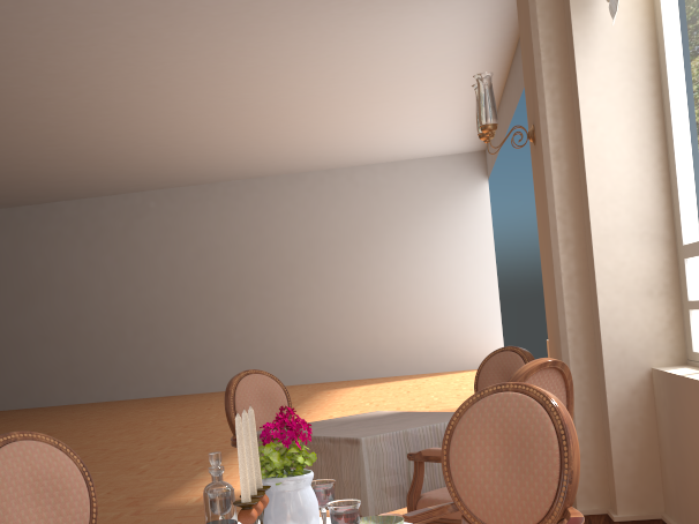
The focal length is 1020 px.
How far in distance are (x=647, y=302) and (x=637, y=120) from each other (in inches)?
31.4

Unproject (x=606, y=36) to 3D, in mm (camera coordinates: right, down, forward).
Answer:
(1117, -981, 4660)

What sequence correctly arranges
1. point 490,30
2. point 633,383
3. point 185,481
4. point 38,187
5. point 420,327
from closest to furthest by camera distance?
point 633,383 < point 185,481 < point 490,30 < point 38,187 < point 420,327

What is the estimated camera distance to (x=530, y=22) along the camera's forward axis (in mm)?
4918

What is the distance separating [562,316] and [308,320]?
1470 centimetres

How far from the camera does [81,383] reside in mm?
19699

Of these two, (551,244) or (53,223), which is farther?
(53,223)

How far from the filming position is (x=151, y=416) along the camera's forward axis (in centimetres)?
1487

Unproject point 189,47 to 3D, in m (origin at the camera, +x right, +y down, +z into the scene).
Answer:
(-1.61, -2.14, 10.34)

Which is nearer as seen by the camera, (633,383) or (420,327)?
(633,383)

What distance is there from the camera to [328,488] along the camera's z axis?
2014 millimetres

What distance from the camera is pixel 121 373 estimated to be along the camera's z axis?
19.6 meters

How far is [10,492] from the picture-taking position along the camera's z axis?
245 centimetres

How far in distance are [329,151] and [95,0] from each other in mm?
9075

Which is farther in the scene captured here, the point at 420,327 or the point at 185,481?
the point at 420,327

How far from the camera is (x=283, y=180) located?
19555 millimetres

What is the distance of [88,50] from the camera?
10.00 m

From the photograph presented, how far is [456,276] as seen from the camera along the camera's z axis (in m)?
19.2

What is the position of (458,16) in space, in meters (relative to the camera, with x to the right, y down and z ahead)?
(1.06, -2.40, 10.37)

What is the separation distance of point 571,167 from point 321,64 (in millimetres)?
7119

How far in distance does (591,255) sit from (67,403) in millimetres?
16660

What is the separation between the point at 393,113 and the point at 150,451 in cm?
674

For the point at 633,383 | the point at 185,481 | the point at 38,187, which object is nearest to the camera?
the point at 633,383
